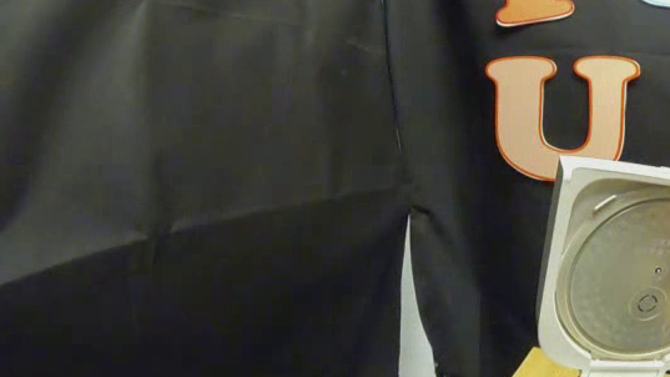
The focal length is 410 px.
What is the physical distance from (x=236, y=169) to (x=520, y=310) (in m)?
0.738

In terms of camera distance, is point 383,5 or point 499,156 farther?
point 383,5

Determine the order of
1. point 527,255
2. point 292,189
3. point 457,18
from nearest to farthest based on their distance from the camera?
point 292,189 → point 527,255 → point 457,18

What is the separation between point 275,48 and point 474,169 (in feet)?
1.847

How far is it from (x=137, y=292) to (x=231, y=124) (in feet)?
0.973

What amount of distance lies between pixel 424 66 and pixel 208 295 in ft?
2.554

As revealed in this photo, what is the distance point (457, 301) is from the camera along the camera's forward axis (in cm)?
96.1

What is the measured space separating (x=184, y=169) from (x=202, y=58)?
19.5 centimetres

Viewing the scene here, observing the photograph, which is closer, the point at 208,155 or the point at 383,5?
the point at 208,155

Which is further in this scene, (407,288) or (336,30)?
(407,288)

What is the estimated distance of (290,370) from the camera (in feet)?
2.240

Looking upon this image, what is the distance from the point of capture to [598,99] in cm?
65.8

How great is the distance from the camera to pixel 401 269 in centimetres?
99.9

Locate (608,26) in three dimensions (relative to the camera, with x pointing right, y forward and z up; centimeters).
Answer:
(50.5, 62.7, 42.6)

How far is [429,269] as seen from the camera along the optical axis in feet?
3.214

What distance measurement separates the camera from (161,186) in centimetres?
49.8

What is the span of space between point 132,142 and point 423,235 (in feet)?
2.436

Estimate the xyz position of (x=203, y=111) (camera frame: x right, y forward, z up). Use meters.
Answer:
(-0.195, 0.557, 0.133)

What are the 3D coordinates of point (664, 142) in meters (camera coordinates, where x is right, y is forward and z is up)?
(0.585, 0.556, 0.140)

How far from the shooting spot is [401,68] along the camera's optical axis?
99.2cm

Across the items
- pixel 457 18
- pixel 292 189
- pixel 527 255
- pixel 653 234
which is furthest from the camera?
pixel 457 18

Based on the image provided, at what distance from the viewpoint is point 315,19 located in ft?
2.546

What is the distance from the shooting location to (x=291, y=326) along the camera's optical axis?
686 millimetres
